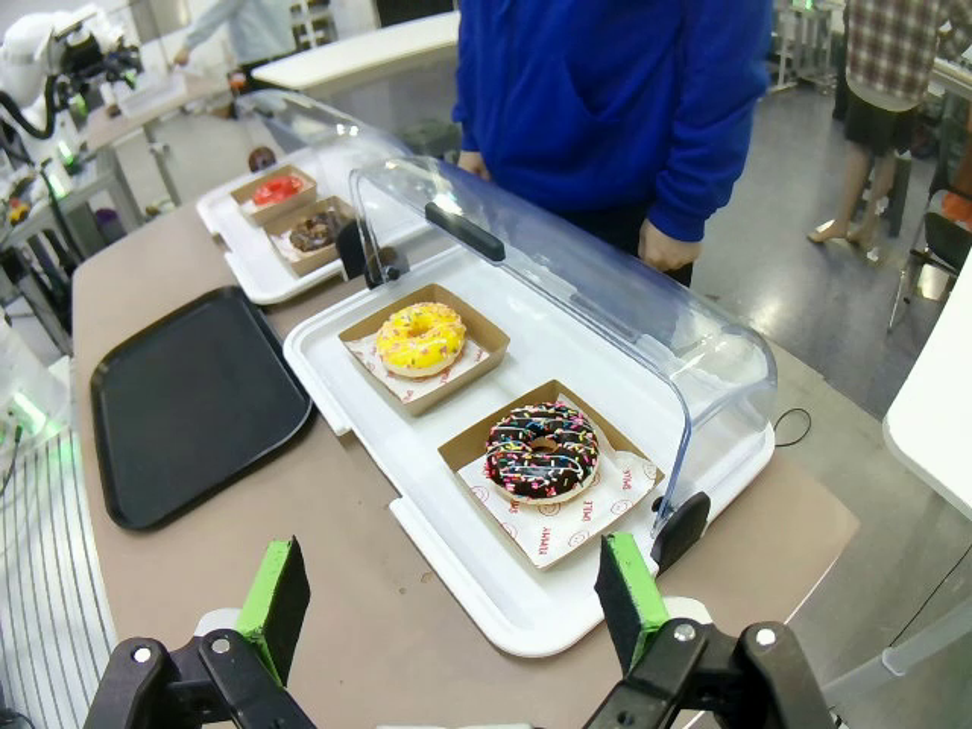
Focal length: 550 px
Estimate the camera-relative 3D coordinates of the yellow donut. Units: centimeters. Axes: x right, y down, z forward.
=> (-6.7, -3.6, 55.2)
